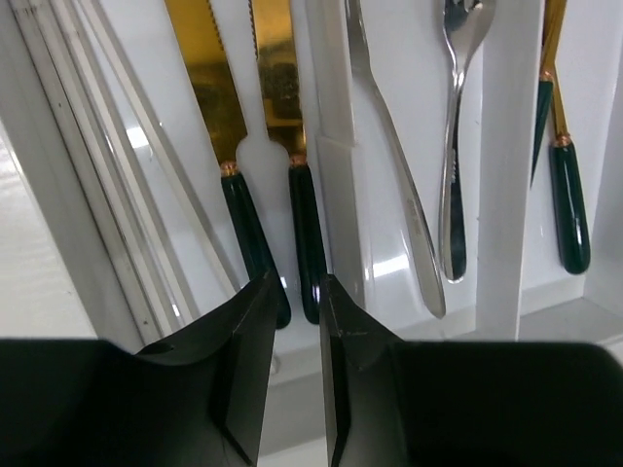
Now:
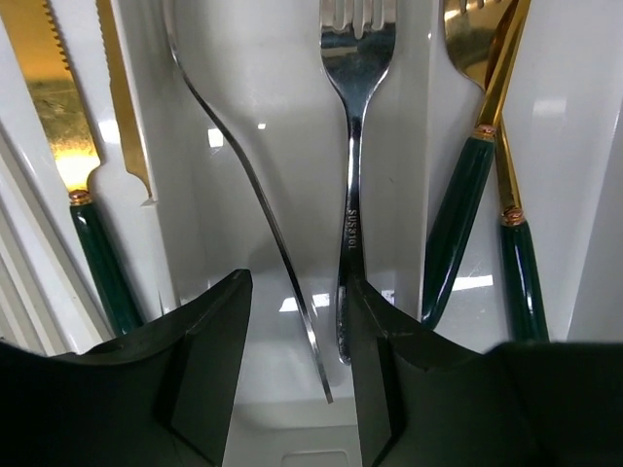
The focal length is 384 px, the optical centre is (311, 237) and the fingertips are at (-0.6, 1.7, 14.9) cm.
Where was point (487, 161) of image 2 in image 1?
[548, 98]
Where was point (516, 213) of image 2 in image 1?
[565, 136]
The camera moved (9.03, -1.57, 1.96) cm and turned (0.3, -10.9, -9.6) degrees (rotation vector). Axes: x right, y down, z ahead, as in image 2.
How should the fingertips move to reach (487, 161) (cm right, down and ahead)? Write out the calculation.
In image 1: (548, 98)
Lens distortion: small
Without the rotation = (548, 98) rotated by (-0.3, 10.9, 9.6) degrees = (688, 133)
Shift in x = 688 - 487 = 201 px
Pixels from centre = 688 - 311 = 377 px
Depth = (focal length × move right - pixels from centre × move ahead) / shift = (384 × 9.03 - 377 × 1.96) / 201 = (3467.52 - 738.92) / 201 = 2728.6 / 201 = 13.6 cm
Right of the camera = (x - centre x) × depth / focal length = (487 - 311) × 13.6 / 384 = 6.2 cm
Down from the camera = (y - centre y) × depth / focal length = (161 - 237) × 13.6 / 384 = -2.7 cm
From the fingertips = (right, down, depth) - fingertips = (6.2, -2.7, 13.6) - (-0.6, 1.7, 14.9) = (6.8, -4.4, -1.3) cm
Would closing now pinch that exact spot? no
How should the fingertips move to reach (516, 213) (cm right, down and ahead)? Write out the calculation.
In image 1: (565, 136)
Lens distortion: small
Without the rotation = (565, 136) rotated by (-0.3, 10.9, 9.6) degrees = (703, 179)
Shift in x = 703 - 516 = 187 px
Pixels from centre = 703 - 311 = 392 px
Depth = (focal length × move right - pixels from centre × move ahead) / shift = (384 × 9.03 - 392 × 1.96) / 187 = (3467.52 - 768.32) / 187 = 2699.2 / 187 = 14.4 cm
Right of the camera = (x - centre x) × depth / focal length = (516 - 311) × 14.4 / 384 = 7.7 cm
Down from the camera = (y - centre y) × depth / focal length = (213 - 237) × 14.4 / 384 = -0.9 cm
From the fingertips = (right, down, depth) - fingertips = (7.7, -0.9, 14.4) - (-0.6, 1.7, 14.9) = (8.3, -2.6, -0.5) cm
Would closing now pinch that exact spot? no
